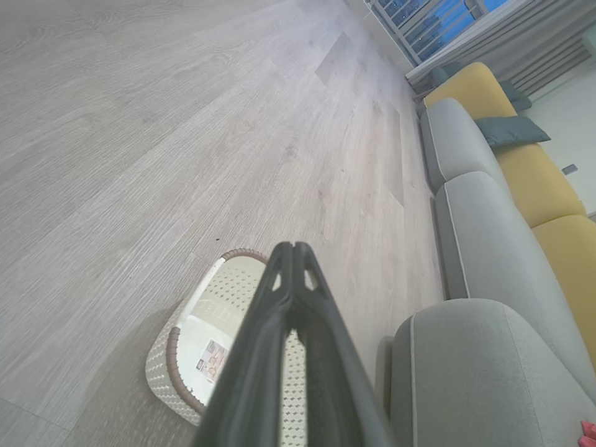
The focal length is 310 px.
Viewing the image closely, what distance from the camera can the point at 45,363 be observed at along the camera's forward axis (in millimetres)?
380

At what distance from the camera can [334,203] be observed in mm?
1050

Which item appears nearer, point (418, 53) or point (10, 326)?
point (10, 326)

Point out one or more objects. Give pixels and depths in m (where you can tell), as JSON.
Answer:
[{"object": "basket", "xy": [179, 347]}, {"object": "seat", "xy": [483, 366], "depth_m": 0.612}]

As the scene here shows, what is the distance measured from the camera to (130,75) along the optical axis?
2.227 feet

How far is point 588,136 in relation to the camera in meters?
2.34

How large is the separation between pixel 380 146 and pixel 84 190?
4.894ft

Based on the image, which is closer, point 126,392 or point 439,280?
point 126,392

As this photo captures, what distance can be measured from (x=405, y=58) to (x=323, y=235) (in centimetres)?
329.4

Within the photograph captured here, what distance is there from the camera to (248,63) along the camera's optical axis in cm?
106.5

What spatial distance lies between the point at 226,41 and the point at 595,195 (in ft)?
8.42

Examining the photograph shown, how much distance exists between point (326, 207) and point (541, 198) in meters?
1.78

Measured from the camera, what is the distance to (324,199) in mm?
1020

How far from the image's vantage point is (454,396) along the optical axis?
24.01 inches

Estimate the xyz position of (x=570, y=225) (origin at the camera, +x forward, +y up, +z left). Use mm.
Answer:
(1713, -10, -1595)

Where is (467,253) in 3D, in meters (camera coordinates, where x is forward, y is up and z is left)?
(1.373, -0.138, -0.774)

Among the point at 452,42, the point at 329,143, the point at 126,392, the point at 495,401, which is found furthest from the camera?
the point at 452,42

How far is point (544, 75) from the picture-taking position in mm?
3040
